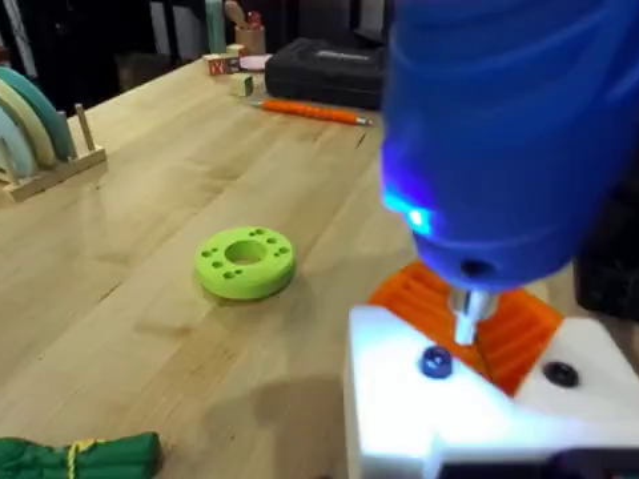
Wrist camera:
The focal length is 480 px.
Query: Compute the depth of the vegetable seen at (61, 457) in camera coordinates. Report lengths in centimetres.
Result: 27.9cm
Query: Depth to the point at (168, 57), please. Report lengths in centimetres.
Result: 239.3cm
Query: What is the depth value of the point at (28, 326)? Report lengths in centimetres.
Result: 38.7cm
Query: ok so the point at (1, 188) and the point at (28, 322), which one is further away from the camera in this shot
Result: the point at (1, 188)
Query: Is the point at (205, 124) nearer the camera than the point at (526, 155) is?
Result: no
